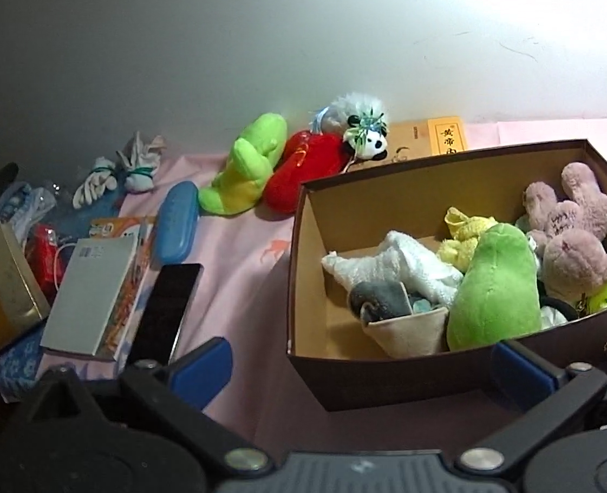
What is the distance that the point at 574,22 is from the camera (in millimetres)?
449

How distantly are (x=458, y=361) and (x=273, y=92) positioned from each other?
0.563 metres

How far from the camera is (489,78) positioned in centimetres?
56.1

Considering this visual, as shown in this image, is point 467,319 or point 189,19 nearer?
point 467,319

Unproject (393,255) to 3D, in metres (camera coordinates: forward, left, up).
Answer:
(0.391, -0.089, -0.009)

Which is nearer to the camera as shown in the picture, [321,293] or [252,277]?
[321,293]

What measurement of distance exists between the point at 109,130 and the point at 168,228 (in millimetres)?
371

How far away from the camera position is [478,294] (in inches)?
12.00

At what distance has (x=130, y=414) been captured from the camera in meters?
0.088

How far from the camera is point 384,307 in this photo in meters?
0.357

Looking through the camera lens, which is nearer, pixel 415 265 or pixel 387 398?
pixel 387 398

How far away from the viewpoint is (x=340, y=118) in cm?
60.4

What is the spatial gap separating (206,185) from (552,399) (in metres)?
0.682

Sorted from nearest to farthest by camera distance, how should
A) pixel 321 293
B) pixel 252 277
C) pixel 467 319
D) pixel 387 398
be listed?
pixel 467 319
pixel 387 398
pixel 321 293
pixel 252 277

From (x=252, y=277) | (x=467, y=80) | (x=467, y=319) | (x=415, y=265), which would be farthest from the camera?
(x=467, y=80)

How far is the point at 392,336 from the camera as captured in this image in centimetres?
34.9

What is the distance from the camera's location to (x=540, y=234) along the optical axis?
1.175 feet

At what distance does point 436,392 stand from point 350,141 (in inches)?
15.43

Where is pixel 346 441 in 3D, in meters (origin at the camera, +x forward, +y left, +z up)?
(0.335, -0.034, -0.177)

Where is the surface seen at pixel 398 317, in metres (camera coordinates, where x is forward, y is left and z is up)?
(0.348, -0.083, -0.064)

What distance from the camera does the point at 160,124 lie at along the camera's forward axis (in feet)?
2.492

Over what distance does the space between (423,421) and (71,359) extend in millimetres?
520

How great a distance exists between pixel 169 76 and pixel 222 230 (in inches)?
12.70
